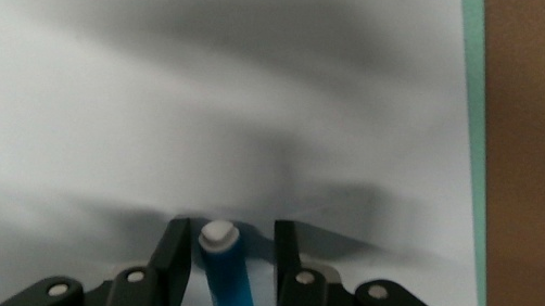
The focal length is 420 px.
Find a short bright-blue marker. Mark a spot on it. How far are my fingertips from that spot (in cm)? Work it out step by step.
Where the fingertips would meet: pixel (234, 247), depth ≈ 16.4 cm
Short bright-blue marker: pixel (233, 300), depth ≈ 15.3 cm
Ahead = object depth − fingertip depth = 15.3 − 16.4 = -1.1 cm
Right of the fingertips ≈ 0.1 cm
Down from the fingertips ≈ 1.6 cm
Straight-line distance = √(ahead² + right² + down²) = √((-1.1)² + 0.1² + 1.6²) = 1.9 cm
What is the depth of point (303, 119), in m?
0.145
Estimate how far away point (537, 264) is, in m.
0.158
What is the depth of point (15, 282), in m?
0.177
